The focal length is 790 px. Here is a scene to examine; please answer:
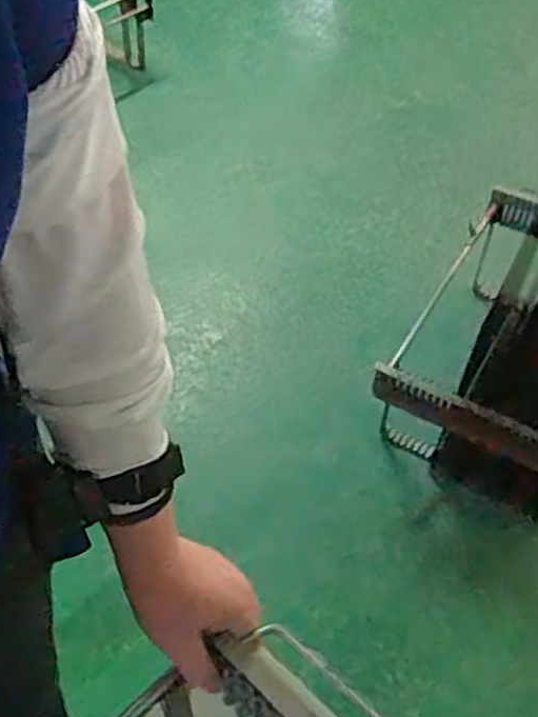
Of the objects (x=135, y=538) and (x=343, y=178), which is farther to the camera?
(x=343, y=178)

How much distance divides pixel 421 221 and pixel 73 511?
5.537 ft

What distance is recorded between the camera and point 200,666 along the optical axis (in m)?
0.55

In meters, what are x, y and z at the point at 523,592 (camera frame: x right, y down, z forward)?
(0.454, 0.417, 1.394)

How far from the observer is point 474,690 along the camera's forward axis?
1.30 m

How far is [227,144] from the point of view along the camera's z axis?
2.23 meters

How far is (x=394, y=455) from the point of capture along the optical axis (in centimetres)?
157.5

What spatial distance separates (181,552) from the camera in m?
0.55

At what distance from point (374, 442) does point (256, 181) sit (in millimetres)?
888

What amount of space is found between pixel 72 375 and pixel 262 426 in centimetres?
124.8

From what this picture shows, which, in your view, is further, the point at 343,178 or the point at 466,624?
the point at 343,178

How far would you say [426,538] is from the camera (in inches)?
57.38

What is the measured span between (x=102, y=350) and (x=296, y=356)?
1.38 m

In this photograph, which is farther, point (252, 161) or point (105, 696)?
point (252, 161)

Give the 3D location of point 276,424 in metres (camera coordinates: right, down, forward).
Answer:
(0.015, 0.141, 1.658)

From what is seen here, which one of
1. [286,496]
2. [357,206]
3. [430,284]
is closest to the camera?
[286,496]

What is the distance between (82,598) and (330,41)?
2467mm

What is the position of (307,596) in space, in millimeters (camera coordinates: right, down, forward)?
(70, 427, 1387)

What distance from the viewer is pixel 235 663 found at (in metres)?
0.55

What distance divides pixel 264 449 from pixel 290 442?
55 millimetres

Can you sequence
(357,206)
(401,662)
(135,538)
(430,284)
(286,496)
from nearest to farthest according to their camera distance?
(135,538), (401,662), (286,496), (430,284), (357,206)

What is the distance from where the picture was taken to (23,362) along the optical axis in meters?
0.41

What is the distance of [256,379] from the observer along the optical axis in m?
1.74
